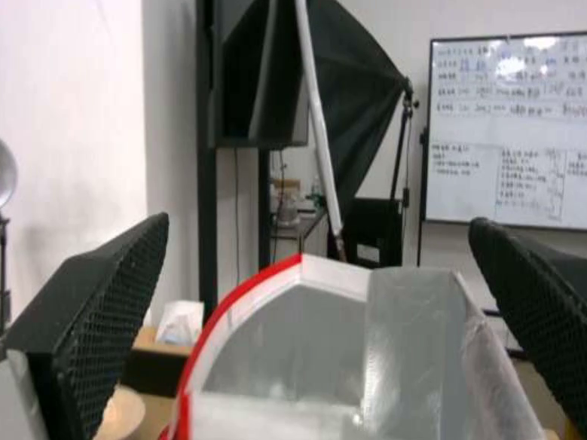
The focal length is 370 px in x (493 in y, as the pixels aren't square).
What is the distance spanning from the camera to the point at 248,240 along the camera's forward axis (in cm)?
145.1

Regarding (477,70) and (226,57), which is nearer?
(226,57)

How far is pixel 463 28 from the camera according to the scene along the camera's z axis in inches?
94.95

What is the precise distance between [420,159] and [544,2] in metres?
1.021

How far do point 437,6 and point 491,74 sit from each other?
1.710ft

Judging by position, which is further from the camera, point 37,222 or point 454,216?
point 454,216

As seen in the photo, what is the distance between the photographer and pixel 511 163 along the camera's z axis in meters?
2.262

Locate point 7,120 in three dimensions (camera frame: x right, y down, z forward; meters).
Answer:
(-0.716, -0.188, 0.892)

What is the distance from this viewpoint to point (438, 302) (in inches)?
16.46

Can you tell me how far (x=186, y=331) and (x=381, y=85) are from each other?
0.936 meters

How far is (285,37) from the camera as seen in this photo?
119.4cm

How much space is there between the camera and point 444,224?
2401 millimetres

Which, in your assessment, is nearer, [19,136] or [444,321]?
[444,321]

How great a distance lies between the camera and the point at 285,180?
8.985ft

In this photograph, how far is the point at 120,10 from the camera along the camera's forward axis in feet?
2.607

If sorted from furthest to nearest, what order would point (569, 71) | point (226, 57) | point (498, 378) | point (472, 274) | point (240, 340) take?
point (472, 274)
point (569, 71)
point (226, 57)
point (240, 340)
point (498, 378)

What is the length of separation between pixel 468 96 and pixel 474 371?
2.273 meters

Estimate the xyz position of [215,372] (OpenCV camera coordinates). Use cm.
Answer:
(-6.8, 10.0, 32.1)

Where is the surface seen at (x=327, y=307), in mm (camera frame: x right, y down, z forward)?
(41, 78, 442)

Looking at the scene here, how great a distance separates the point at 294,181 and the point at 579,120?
179.1 centimetres

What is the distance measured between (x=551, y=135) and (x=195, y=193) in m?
2.187

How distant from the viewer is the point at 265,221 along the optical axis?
147.1 centimetres

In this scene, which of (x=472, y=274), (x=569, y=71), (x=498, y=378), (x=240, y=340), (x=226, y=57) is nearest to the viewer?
(x=498, y=378)
